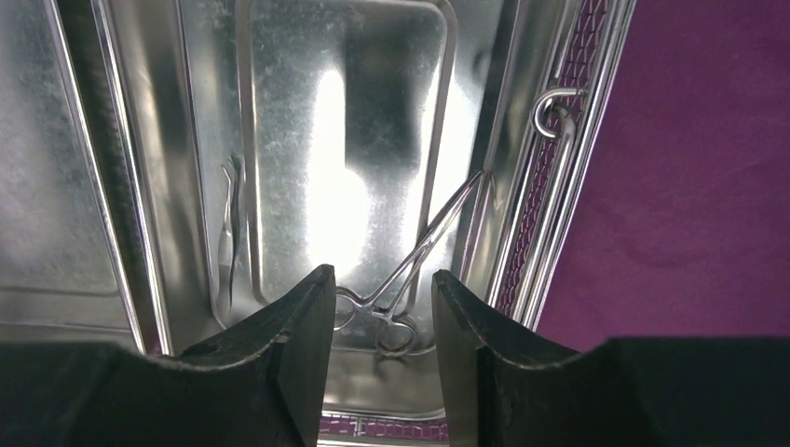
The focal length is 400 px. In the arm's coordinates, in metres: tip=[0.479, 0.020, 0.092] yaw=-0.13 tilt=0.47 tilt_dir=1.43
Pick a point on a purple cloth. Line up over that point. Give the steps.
Purple cloth: pixel (673, 269)
Spot straight below the gripper: (383, 209)
Gap right in the picture ≈ 0.171 m
Gap up in the picture ≈ -0.040 m
Picture right, in the arm's axes = (cos(yaw), sin(yaw)) = (cos(-0.13), sin(-0.13)) = (0.992, -0.130)
Picture up, in the arm's axes = (-sin(yaw), cos(yaw)) = (0.130, 0.992)
Move = gap right * picture right + gap up * picture up = 0.171 * (0.992, -0.130) + (-0.040) * (0.130, 0.992) = (0.164, -0.062) m
Goal = tip + move = (0.479, 0.020) + (0.164, -0.062) = (0.643, -0.042) m
Distance to move = sqrt(0.164^2 + (-0.062)^2) = 0.175 m
Lined up before moving (within 0.02 m)? 0.175 >= 0.02, so no
